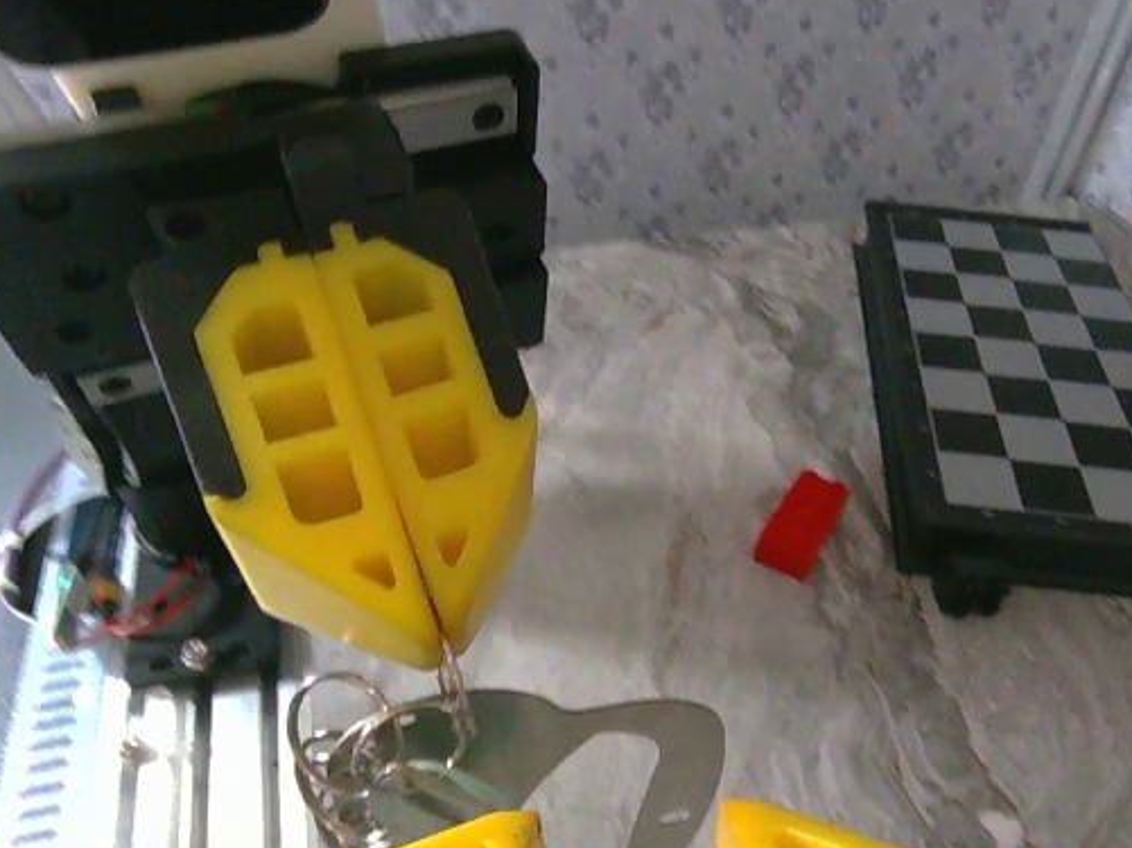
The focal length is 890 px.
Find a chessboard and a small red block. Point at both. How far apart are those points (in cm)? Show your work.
Chessboard: pixel (1049, 462), depth ≈ 49.8 cm
Small red block: pixel (803, 523), depth ≈ 48.5 cm
Gap in the image plane ≈ 14.7 cm
Depth gap = 49.8 - 48.5 = 1.3 cm
Straight-line distance = sqrt(gap in the image plane^2 + depth gap^2) = sqrt(14.7^2 + 1.3^2) = 14.8 cm
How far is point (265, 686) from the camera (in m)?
0.425
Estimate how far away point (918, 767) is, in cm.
40.8
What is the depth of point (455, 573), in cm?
13.1
